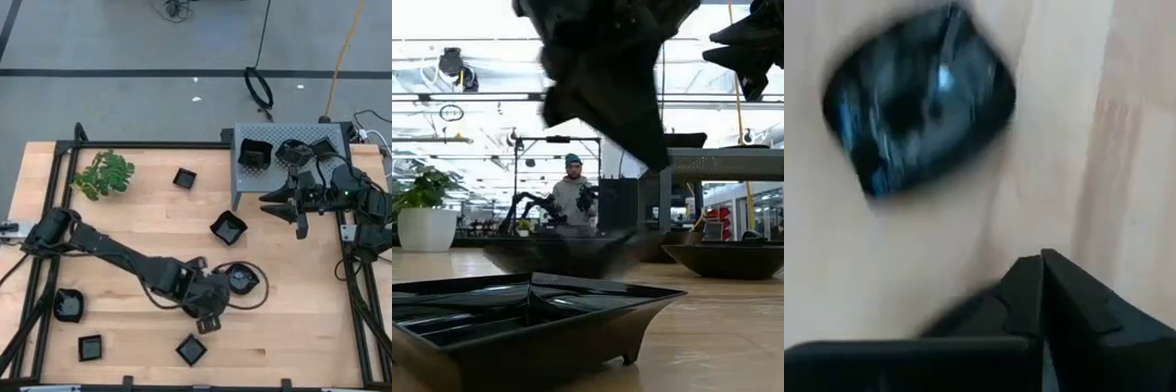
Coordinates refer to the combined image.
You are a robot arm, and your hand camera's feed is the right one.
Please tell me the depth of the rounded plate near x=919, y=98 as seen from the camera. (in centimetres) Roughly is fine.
15cm from the camera.
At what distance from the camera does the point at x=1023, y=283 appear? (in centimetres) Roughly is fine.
Around 8cm.
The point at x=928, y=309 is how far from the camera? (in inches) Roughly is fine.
I'd estimate 7in.
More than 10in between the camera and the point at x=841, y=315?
no
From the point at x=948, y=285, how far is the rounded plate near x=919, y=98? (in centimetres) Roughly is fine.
I get 9cm.
